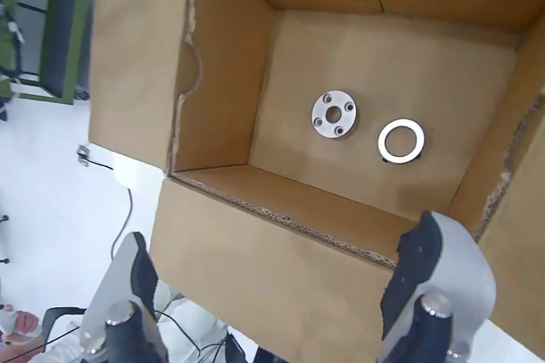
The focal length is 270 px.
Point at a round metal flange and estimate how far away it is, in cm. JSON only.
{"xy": [335, 110], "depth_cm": 34.2}
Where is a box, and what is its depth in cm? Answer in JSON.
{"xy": [221, 36], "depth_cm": 31.1}
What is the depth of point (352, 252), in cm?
22.9
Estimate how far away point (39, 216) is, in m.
2.06
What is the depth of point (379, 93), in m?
0.32
